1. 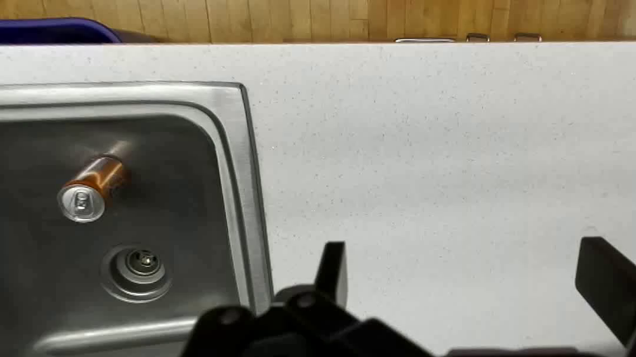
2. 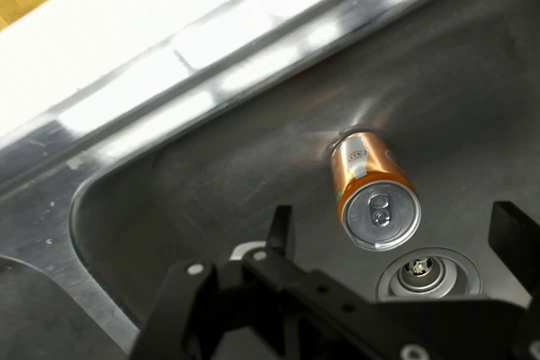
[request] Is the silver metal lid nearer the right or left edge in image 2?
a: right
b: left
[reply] a
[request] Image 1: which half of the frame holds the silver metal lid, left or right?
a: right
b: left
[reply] b
